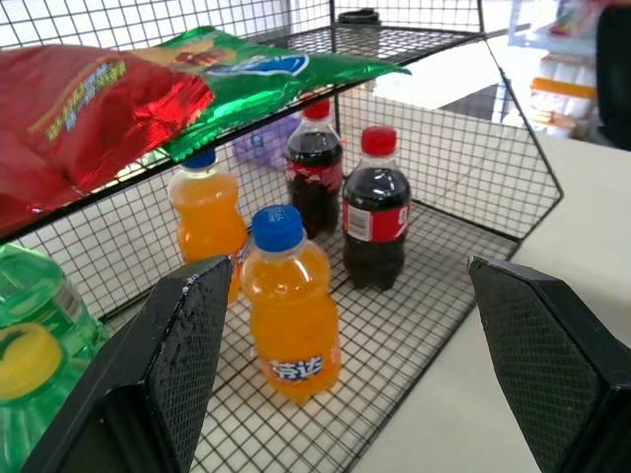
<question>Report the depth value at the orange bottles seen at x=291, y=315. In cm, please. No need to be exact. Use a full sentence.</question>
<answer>From the viewpoint of this photo, the orange bottles seen at x=291, y=315 is 23 cm away.</answer>
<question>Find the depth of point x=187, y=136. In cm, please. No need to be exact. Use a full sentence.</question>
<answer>From where the picture was taken, point x=187, y=136 is about 15 cm away.</answer>
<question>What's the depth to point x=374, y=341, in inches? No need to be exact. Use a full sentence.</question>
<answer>From where the picture was taken, point x=374, y=341 is about 13 in away.</answer>
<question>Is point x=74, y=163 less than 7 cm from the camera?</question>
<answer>no</answer>
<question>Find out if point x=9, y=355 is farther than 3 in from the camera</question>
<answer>yes</answer>
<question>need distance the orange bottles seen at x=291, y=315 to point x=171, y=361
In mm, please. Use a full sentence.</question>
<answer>The actual distance between the orange bottles seen at x=291, y=315 and point x=171, y=361 is close to 173 mm.</answer>
